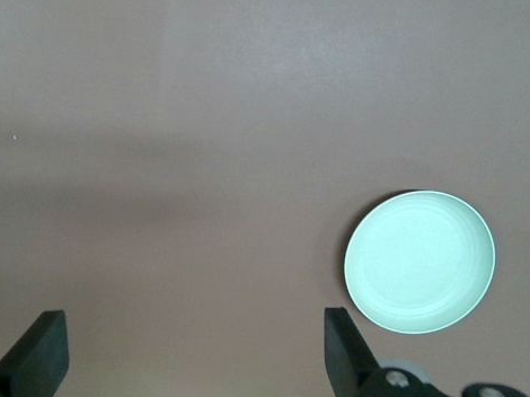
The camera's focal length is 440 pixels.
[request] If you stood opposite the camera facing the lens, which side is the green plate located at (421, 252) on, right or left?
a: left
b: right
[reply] a
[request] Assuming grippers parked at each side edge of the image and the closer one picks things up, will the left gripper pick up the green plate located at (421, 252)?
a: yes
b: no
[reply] b
